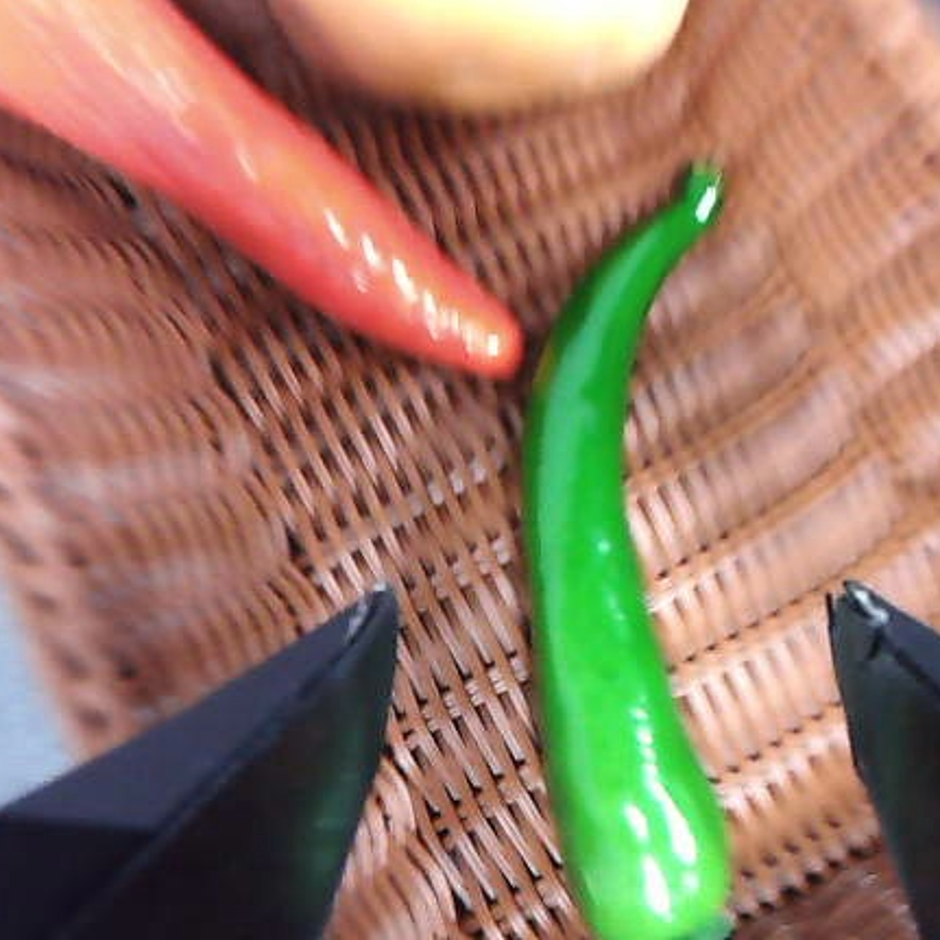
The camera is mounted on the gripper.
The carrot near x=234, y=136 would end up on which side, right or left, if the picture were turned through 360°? Left
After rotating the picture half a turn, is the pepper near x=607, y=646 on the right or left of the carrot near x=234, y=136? Left
